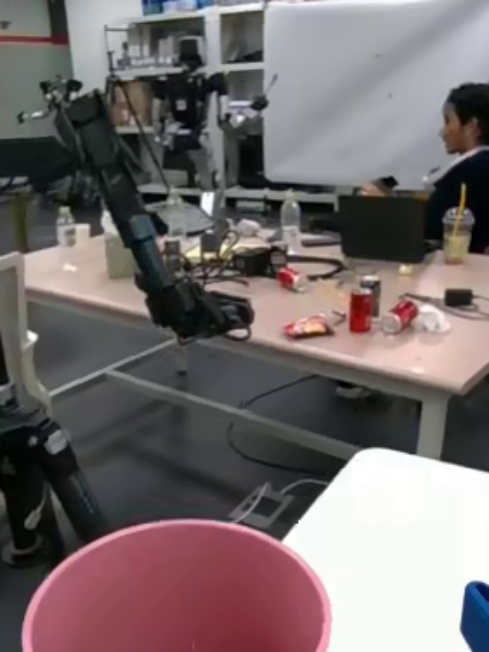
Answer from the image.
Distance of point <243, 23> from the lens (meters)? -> Approximately 7.014 m.
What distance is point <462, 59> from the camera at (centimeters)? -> The camera is 558.5 cm from point <462, 59>.
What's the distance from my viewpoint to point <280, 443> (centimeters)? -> It's about 267.2 cm away.
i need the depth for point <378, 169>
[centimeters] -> Its depth is about 617.9 cm.
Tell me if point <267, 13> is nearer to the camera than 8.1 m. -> Yes
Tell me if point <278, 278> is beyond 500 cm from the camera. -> No
